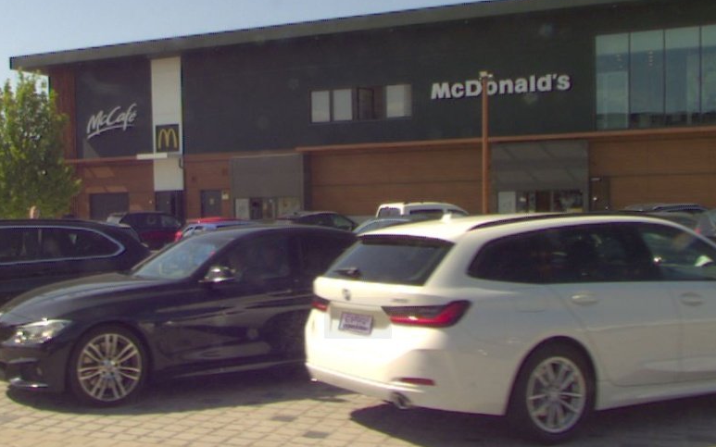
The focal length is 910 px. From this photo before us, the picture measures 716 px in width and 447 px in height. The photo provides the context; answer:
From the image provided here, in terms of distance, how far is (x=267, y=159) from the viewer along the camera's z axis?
41.4 metres

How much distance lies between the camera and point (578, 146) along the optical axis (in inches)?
1485

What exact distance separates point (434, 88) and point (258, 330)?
33.2 meters

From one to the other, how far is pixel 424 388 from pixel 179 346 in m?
2.44

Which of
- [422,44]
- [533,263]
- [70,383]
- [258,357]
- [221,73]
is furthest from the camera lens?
[221,73]

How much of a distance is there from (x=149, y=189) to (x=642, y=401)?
39927 mm

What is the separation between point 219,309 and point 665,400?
3.35m

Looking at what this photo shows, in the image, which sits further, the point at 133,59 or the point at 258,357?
the point at 133,59

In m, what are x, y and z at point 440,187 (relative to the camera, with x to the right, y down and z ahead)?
(3.37, -1.50, 40.44)

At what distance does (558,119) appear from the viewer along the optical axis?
39.0 metres

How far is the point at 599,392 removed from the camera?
6.29 metres

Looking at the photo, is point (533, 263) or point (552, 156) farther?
point (552, 156)

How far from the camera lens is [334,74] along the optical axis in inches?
1639

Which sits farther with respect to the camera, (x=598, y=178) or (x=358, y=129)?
(x=358, y=129)

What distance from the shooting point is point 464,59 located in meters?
40.0

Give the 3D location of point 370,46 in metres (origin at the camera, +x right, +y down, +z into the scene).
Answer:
(0.39, -7.52, 41.17)

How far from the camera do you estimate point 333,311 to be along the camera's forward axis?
663cm

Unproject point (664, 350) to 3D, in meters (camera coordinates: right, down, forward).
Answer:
(2.03, 0.83, 6.66)

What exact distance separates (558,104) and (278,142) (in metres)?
12.2

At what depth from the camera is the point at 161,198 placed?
44.5 m

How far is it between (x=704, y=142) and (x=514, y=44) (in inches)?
315

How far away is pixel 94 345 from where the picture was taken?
22.8 ft

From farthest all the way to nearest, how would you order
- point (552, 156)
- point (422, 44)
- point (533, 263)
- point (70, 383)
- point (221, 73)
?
point (221, 73)
point (422, 44)
point (552, 156)
point (70, 383)
point (533, 263)
